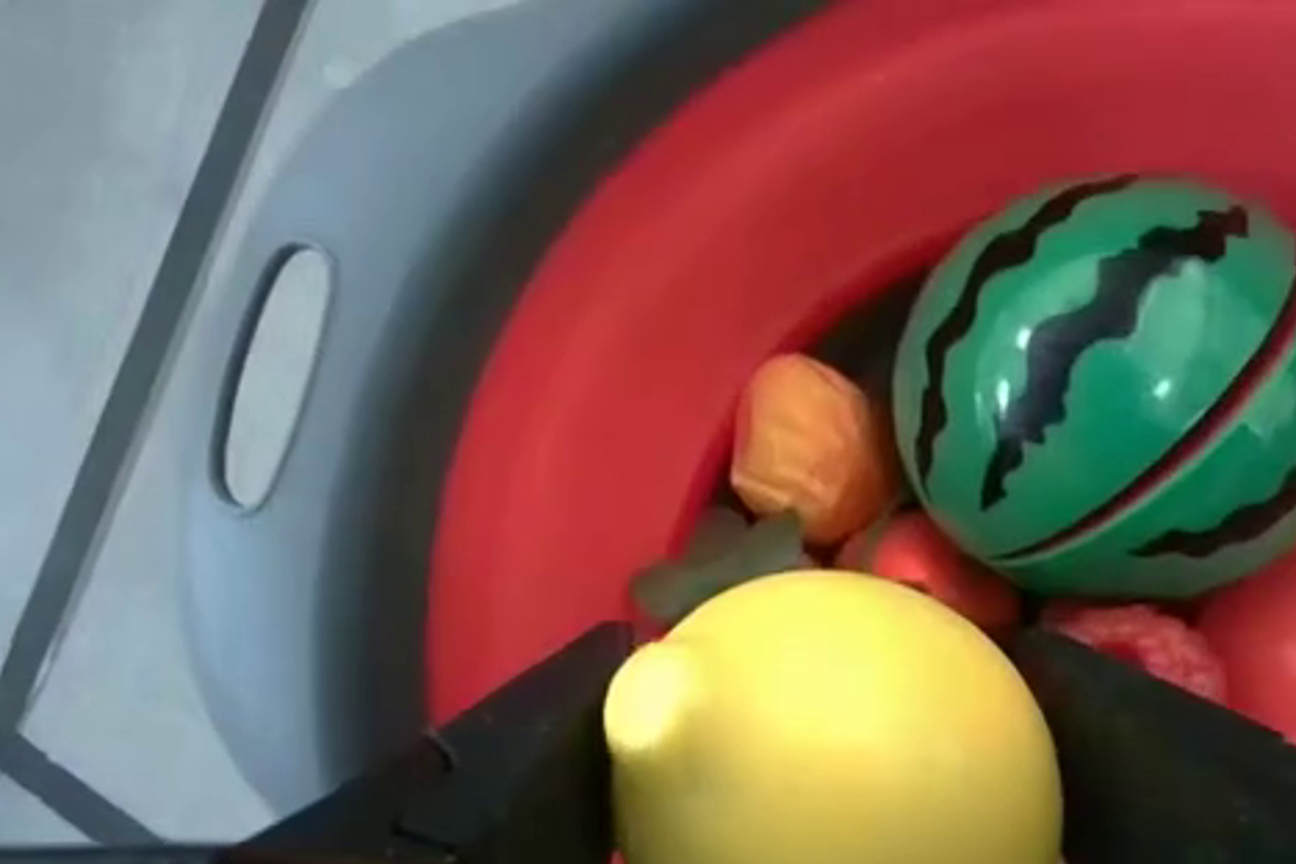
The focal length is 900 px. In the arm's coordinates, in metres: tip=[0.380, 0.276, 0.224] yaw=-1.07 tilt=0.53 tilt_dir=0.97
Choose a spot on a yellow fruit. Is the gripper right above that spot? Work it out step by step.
Yellow fruit: at (829, 738)
Going straight down, the gripper lands at: (829, 663)
Error right in the image ≈ 0.005 m
Error up in the image ≈ -0.004 m
Image right, in the arm's axes = (cos(yaw), sin(yaw)) = (cos(-1.07), sin(-1.07)) = (0.480, -0.877)
Image up, in the arm's axes = (-sin(yaw), cos(yaw)) = (0.877, 0.480)
Move = error right · image right + error up · image up = 0.005 · (0.480, -0.877) + (-0.004) · (0.877, 0.480) = (-0.001, -0.006) m
New position = tip + move = (0.380, 0.276) + (-0.001, -0.006) = (0.379, 0.270) m
Length of the move = √((-0.001)² + (-0.006)²) = 0.006 m
Lined up (within 0.02 m)? 0.006 < 0.02, so yes
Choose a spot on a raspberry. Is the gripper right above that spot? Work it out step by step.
Raspberry: at (1136, 635)
Going straight down, the gripper lands at: (829, 663)
Error right in the image ≈ 0.036 m
Error up in the image ≈ 0.004 m
Image right, in the arm's axes = (cos(yaw), sin(yaw)) = (cos(-1.07), sin(-1.07)) = (0.480, -0.877)
Image up, in the arm's axes = (-sin(yaw), cos(yaw)) = (0.877, 0.480)
Move = error right · image right + error up · image up = 0.036 · (0.480, -0.877) + 0.004 · (0.877, 0.480) = (0.021, -0.030) m
New position = tip + move = (0.380, 0.276) + (0.021, -0.030) = (0.401, 0.246) m
Length of the move = √(0.021² + (-0.030)²) = 0.037 m
Lined up (within 0.02 m)? 0.037 ≥ 0.02, so no
